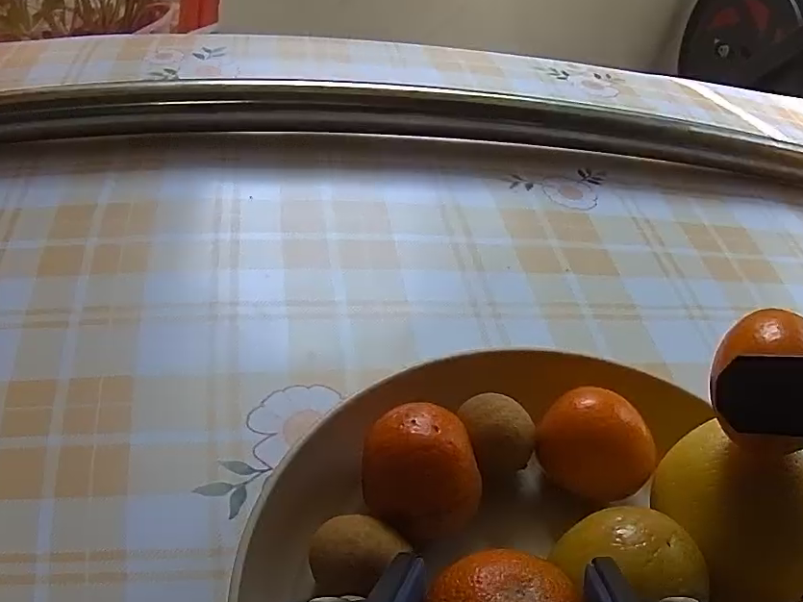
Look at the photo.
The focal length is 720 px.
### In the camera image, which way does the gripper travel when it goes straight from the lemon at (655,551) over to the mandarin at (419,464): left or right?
left

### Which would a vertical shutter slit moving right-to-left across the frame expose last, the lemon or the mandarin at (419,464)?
the mandarin

